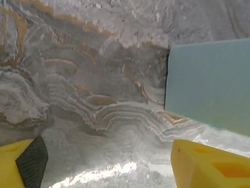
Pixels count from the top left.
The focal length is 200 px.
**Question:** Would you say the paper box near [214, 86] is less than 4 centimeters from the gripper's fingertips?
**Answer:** Nope

